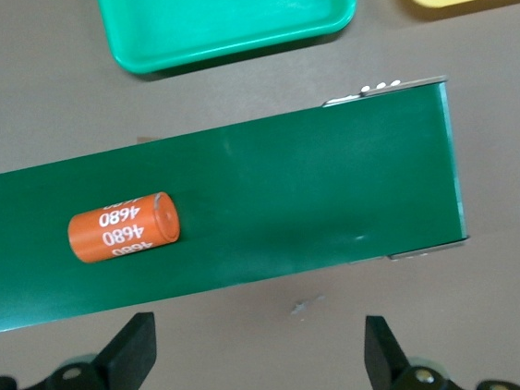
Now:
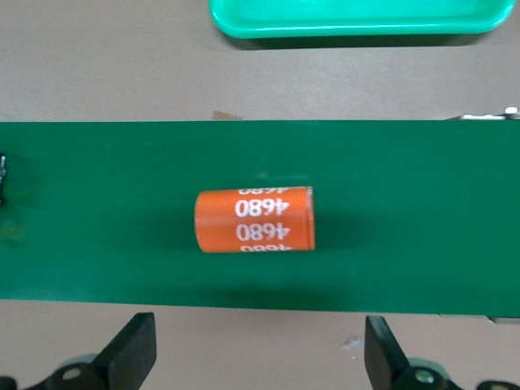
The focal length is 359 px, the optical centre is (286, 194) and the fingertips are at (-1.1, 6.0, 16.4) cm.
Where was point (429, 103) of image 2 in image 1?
[314, 95]
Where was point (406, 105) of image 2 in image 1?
[295, 100]
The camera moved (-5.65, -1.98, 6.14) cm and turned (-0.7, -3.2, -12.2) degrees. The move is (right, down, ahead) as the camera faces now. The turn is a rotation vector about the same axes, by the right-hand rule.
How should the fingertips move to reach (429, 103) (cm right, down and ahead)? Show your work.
Same point in image 1: (314, 95)
Lens distortion: small
Corrected for the turn = (314, 95) rotated by (0.7, 3.2, 12.2) degrees = (355, 100)
Shift in x = 355 - 429 = -74 px
Pixels from centre = 355 - 286 = 69 px
Depth = (focal length * move right - pixels from centre * move ahead) / shift = (359 * (-5.65) - 69 * 6.14) / (-74) = (-2028.35 - 423.66) / (-74) = -2452.01 / (-74) = 33.1 cm
Right of the camera = (x - centre x) * depth / focal length = (429 - 286) * 33.1 / 359 = 13.2 cm
Down from the camera = (y - centre y) * depth / focal length = (103 - 194) * 33.1 / 359 = -8.4 cm
Offset = (right, down, depth) - fingertips = (13.2, -8.4, 33.1) - (-1.1, 6.0, 16.4) = (14.3, -14.4, 16.7) cm
Is that point where the fingertips would close? no
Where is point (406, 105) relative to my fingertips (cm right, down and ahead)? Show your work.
Same point in image 1: (295, 100)
Lens distortion: small
Corrected for the turn = (295, 100) rotated by (0.7, 3.2, 12.2) degrees = (335, 101)
Shift in x = 335 - 406 = -71 px
Pixels from centre = 335 - 286 = 49 px
Depth = (focal length * move right - pixels from centre * move ahead) / shift = (359 * (-5.65) - 49 * 6.14) / (-71) = (-2028.35 - 300.86) / (-71) = -2329.21 / (-71) = 32.8 cm
Right of the camera = (x - centre x) * depth / focal length = (406 - 286) * 32.8 / 359 = 11.0 cm
Down from the camera = (y - centre y) * depth / focal length = (105 - 194) * 32.8 / 359 = -8.1 cm
Offset = (right, down, depth) - fingertips = (11.0, -8.1, 32.8) - (-1.1, 6.0, 16.4) = (12.1, -14.1, 16.4) cm
Is that point where the fingertips would close? no
